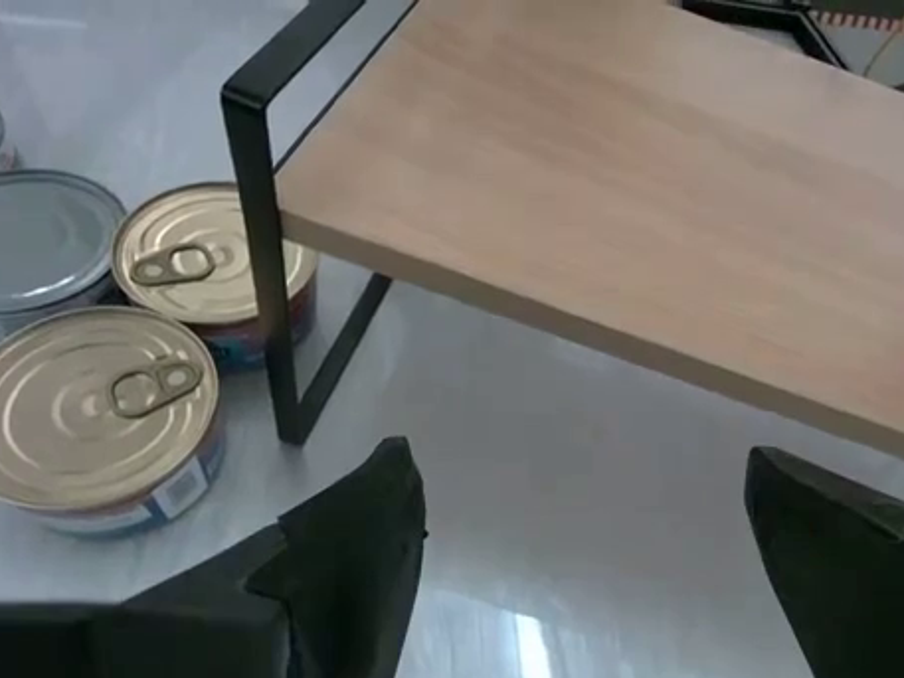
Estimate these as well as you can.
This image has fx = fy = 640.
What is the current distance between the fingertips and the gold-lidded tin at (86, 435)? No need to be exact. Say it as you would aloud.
Twenty-one centimetres
